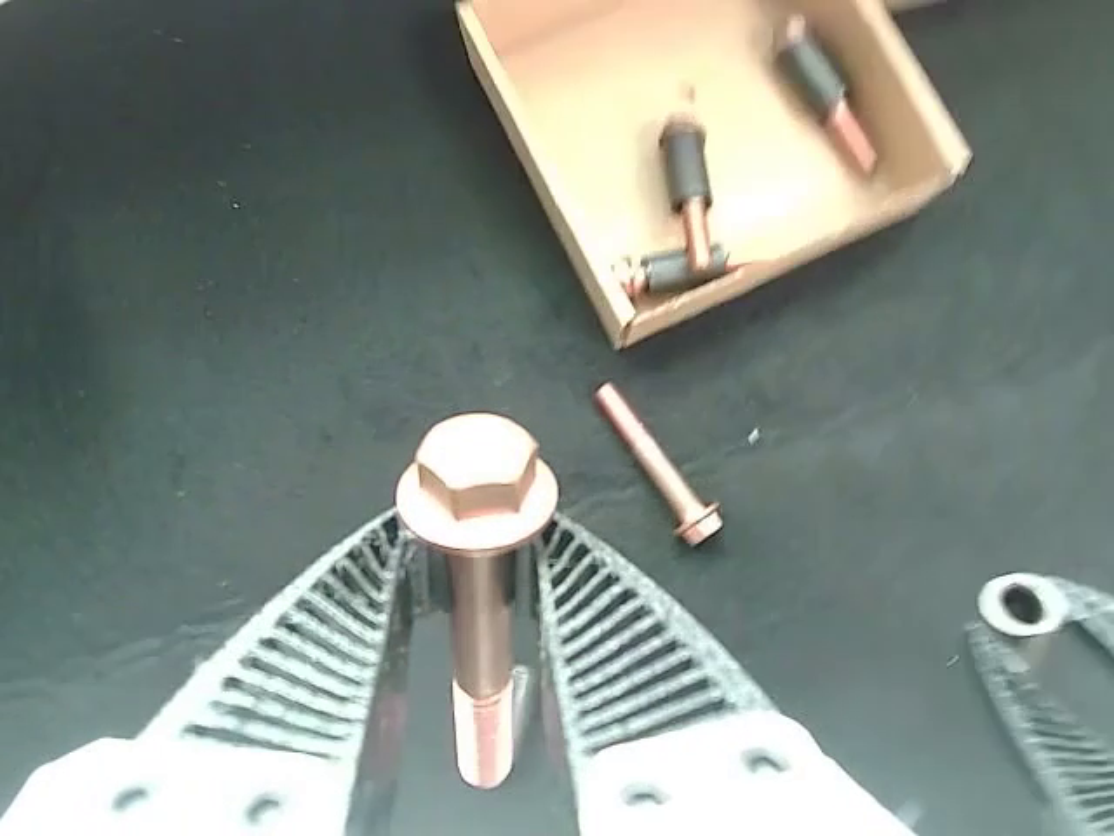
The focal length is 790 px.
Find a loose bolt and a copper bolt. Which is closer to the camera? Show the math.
Loose bolt: pixel (655, 465), depth ≈ 31.3 cm
Copper bolt: pixel (472, 600), depth ≈ 11.8 cm
Compare the depths: 11.8 < 31.3
Closer to the camera: copper bolt
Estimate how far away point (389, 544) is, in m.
0.112
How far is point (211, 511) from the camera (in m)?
0.318
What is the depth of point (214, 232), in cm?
33.1
